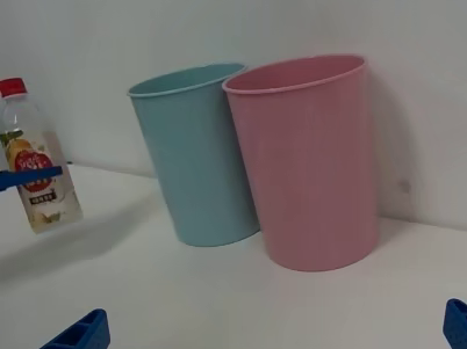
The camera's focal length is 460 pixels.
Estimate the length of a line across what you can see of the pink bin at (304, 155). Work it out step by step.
Actual span ~ 26.9 cm
Edge pixels: (292, 59), (323, 270)
Span in pixels = sqrt((323 - 292)**2 + (270 - 59)**2) = 213 px
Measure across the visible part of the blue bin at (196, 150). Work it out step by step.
Actual span ~ 26.6 cm
Edge pixels: (185, 69), (201, 246)
Span in pixels = sqrt((201 - 185)**2 + (246 - 69)**2) = 178 px
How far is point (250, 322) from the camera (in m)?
0.478
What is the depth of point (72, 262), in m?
0.662
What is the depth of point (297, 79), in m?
0.589
